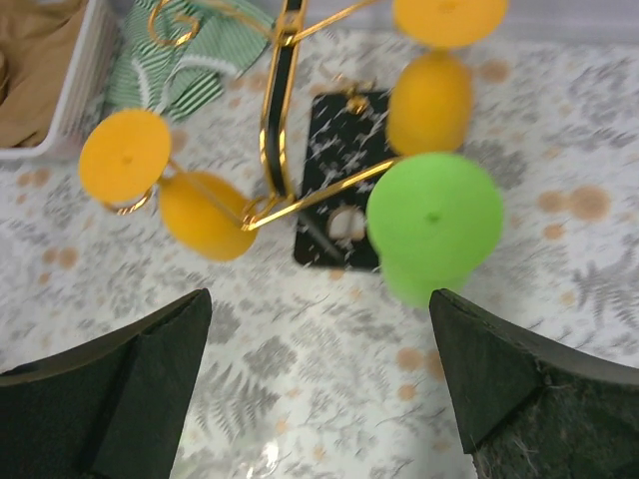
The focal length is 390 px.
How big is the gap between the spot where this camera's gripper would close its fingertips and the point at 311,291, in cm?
38.8

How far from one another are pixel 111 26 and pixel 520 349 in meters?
0.85

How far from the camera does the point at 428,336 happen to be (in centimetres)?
48.4

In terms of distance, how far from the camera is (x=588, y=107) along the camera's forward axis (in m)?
0.50

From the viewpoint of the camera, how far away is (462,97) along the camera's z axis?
33.8 centimetres

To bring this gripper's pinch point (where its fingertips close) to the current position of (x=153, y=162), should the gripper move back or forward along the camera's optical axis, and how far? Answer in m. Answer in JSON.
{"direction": "forward", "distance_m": 0.123}

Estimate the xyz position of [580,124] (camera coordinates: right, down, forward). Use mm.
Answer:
(333, -155, 499)

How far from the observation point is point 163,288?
0.59 metres

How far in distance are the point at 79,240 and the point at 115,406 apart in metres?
0.68

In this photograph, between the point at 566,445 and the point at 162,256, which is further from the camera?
the point at 162,256

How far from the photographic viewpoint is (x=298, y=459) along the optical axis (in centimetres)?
48.6

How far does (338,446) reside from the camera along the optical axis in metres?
0.48

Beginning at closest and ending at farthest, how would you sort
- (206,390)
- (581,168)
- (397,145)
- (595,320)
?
(397,145) < (595,320) < (581,168) < (206,390)

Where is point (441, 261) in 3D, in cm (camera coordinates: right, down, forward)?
(6.6, 1.0, 21.7)

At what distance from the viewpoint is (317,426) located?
0.49 meters

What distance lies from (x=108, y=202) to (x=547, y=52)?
0.58 m

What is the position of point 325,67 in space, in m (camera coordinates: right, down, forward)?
(0.005, -0.280, 0.616)

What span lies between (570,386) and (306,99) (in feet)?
1.99

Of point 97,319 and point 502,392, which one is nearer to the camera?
point 502,392

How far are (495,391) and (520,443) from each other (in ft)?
0.04

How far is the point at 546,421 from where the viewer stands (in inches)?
2.77

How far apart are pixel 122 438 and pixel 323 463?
0.46m

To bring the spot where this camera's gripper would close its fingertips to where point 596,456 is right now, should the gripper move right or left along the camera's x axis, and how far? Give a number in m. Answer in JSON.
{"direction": "right", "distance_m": 0.044}

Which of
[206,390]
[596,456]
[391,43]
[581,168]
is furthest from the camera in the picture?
[391,43]

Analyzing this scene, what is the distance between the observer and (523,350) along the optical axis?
8.2 cm

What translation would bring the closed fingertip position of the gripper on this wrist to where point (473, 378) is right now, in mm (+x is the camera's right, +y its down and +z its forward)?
(41, 17, -46)

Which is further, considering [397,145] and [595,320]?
[595,320]
